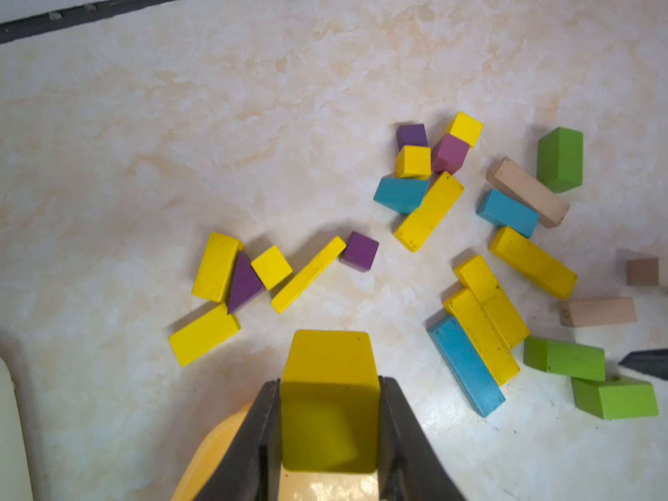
### What's the length of the vector from the spot at (476, 351) to the spot at (153, 187), in cm? Answer in JSON.
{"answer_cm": 37.5}

### What's the length of the vector from the spot at (439, 259) to the spot at (389, 185), in cm? Answer in JSON.
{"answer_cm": 9.6}

### What's the length of the vector from the spot at (198, 378) to the spot at (420, 370), in cm? Answer in JSON.
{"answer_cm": 22.3}

### Give the depth of the spot at (215, 163) relative to the camera. Answer in cm. Answer in JSON.
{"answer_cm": 30.4}

### If I'm looking through this camera, how far away is the spot at (153, 187), in cm? Answer in JSON.
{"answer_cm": 29.3}

### What's the camera depth reading for the spot at (420, 370), in cm? Answer in JSON.
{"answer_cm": 29.9}

### What's the depth to the spot at (389, 185), in cm? Answer in JSON.
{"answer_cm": 31.3}

